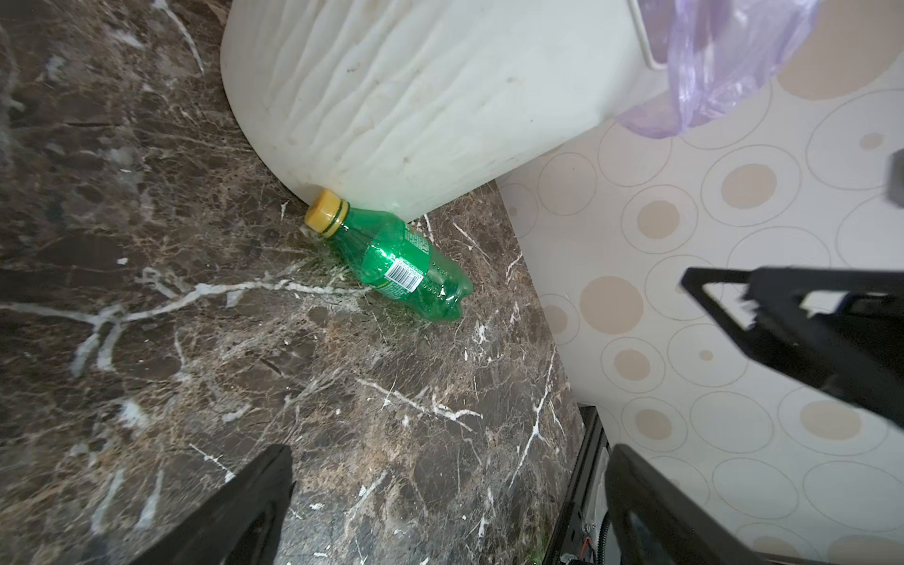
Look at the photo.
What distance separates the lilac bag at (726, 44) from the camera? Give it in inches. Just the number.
5.3
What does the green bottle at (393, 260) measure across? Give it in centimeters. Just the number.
5.5
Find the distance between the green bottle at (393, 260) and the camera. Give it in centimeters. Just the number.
25.1
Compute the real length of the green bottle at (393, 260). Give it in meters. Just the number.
0.156
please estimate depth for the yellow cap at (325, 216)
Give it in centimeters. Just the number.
23.0
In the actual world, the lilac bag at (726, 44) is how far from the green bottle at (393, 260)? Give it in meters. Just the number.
0.215
